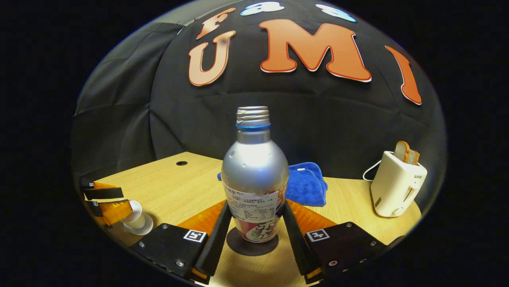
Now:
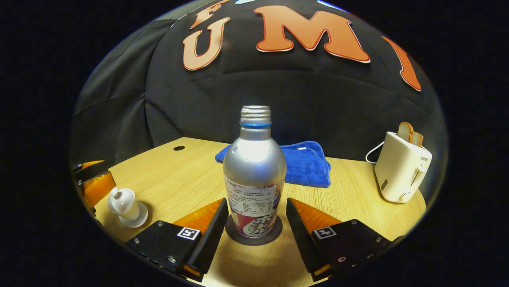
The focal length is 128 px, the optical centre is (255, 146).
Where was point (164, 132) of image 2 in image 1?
[167, 145]
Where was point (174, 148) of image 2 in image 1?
[177, 163]
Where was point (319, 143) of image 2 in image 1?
[317, 164]
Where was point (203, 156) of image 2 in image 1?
[206, 173]
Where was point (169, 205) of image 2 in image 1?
[173, 218]
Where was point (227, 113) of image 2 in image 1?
[229, 132]
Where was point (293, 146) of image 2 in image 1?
[292, 167]
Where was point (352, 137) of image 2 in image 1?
[349, 158]
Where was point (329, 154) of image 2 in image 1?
[327, 175]
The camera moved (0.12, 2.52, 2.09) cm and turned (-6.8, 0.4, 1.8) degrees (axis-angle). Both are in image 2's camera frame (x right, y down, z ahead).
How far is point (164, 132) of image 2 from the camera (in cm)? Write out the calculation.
Same point in image 1: (167, 145)
Lens distortion: too large to triangulate
Depth by eye ≈ 69.1 cm
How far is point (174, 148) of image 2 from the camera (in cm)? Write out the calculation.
Same point in image 1: (177, 163)
Lens distortion: too large to triangulate
Depth by eye ≈ 51.6 cm
